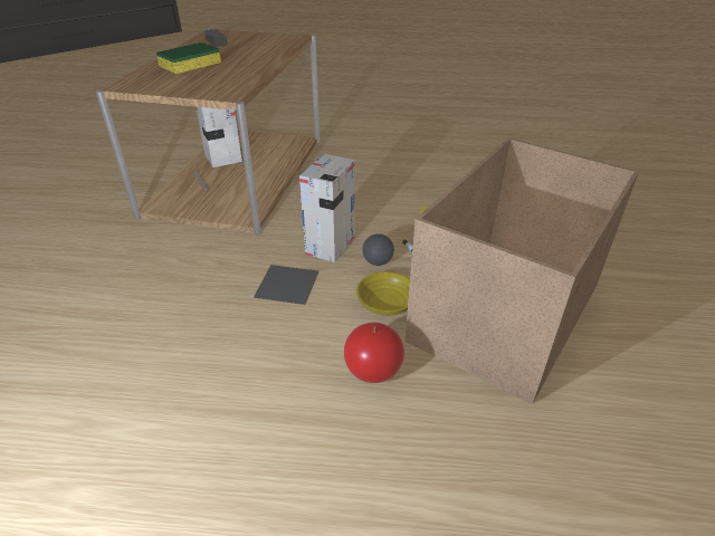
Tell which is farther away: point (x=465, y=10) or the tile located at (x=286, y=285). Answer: point (x=465, y=10)
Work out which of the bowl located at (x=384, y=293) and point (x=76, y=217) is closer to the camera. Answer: the bowl located at (x=384, y=293)
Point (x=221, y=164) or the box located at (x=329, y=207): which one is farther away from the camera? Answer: point (x=221, y=164)
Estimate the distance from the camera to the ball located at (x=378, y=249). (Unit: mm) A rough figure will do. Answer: 899 millimetres
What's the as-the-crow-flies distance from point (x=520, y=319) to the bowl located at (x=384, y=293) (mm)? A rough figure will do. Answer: 280 millimetres
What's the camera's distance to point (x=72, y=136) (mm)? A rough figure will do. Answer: 1367 millimetres
